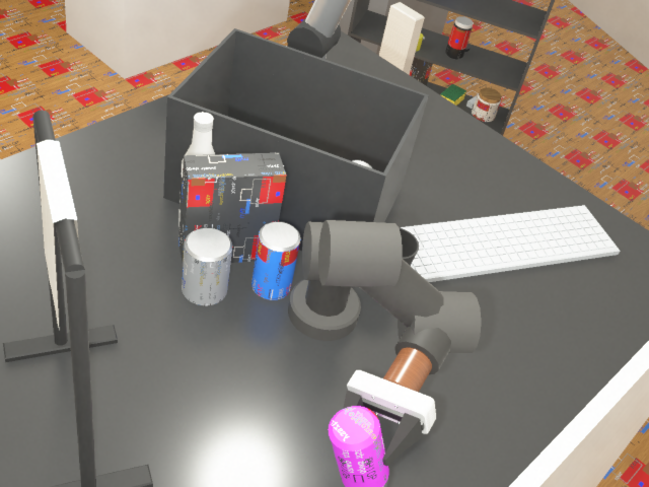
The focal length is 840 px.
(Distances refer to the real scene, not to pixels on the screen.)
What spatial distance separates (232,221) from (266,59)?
0.37 metres

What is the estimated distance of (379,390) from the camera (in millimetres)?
1106

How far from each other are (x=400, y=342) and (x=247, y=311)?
304mm

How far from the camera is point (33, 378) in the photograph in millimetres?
1202

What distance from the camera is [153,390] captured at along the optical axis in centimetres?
122.1

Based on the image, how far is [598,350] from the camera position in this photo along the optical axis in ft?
4.66

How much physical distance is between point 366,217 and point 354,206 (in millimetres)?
28

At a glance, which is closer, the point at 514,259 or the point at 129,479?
the point at 129,479

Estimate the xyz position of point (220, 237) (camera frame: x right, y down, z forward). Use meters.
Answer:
(-0.162, -0.009, 1.310)

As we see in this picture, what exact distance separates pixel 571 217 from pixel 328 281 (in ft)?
2.37

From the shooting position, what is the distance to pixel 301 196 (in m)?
1.40

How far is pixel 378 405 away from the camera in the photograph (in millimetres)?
1112

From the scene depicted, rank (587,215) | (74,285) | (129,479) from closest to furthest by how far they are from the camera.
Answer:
(74,285) → (129,479) → (587,215)

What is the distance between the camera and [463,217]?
1613mm

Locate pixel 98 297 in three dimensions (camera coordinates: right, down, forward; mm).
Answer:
(-357, 86, 1327)

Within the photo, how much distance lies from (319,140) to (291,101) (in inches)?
3.70

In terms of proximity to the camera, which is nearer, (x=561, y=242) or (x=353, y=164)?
(x=353, y=164)

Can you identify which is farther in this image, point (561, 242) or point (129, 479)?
point (561, 242)

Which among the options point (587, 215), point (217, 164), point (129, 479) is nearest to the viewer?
point (129, 479)

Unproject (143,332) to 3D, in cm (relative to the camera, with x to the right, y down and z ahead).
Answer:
(-27.9, 13.7, 129.3)

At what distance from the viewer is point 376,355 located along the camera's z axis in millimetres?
1334

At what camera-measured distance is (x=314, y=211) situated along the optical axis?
140.8 cm

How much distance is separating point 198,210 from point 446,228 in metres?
0.48
